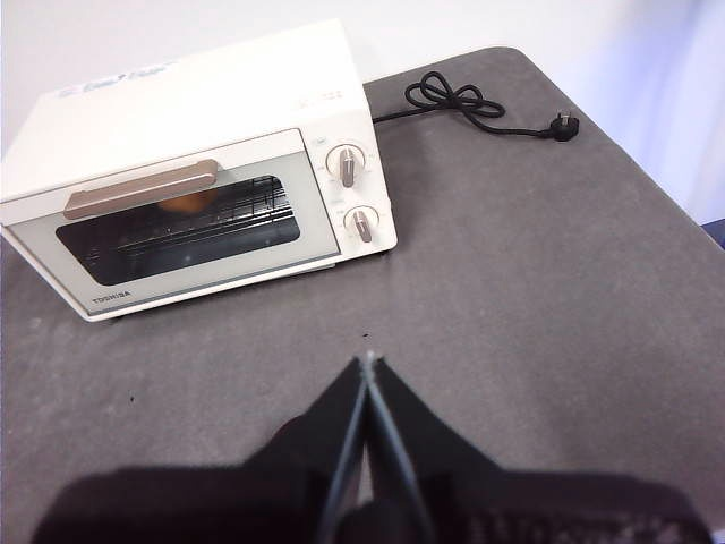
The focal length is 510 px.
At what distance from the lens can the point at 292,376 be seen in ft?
1.68

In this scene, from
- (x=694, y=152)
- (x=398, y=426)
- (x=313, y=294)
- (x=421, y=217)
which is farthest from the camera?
(x=694, y=152)

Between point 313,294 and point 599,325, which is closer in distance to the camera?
point 599,325

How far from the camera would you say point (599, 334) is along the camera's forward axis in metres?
0.48

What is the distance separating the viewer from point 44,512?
456mm

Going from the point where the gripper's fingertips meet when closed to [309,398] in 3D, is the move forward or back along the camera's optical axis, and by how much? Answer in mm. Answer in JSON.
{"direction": "forward", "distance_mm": 357}

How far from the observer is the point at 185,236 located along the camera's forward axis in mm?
523

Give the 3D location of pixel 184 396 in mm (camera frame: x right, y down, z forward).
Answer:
(-189, 127, 517)

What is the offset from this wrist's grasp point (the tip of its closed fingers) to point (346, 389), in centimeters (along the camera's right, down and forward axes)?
(-0.5, -0.1, -2.7)

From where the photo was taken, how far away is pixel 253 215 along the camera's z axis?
52.0cm

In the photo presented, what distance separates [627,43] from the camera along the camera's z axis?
3.174ft

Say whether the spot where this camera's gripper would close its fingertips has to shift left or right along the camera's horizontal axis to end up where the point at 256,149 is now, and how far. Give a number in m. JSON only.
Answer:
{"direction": "left", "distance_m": 0.103}

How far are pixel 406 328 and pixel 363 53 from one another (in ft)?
1.82

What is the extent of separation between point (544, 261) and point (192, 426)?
0.40m

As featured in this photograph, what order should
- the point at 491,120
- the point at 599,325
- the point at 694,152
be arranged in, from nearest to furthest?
the point at 599,325
the point at 491,120
the point at 694,152

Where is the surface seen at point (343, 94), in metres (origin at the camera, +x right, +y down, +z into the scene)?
(-0.025, -0.159, 0.462)

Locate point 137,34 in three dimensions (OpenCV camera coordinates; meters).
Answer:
(-0.356, -0.359, 0.781)

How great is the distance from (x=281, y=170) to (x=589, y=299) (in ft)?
1.07

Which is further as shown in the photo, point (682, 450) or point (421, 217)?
point (421, 217)

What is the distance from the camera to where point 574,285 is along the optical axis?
1.728 ft

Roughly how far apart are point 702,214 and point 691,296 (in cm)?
108.4

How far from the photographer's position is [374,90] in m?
0.88

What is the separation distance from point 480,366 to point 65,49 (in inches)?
30.13

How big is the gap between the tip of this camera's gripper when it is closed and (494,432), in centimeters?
34.0

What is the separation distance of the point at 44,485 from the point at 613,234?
62.5 centimetres

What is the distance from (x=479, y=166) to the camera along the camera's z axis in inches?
27.06

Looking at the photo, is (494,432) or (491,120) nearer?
(494,432)
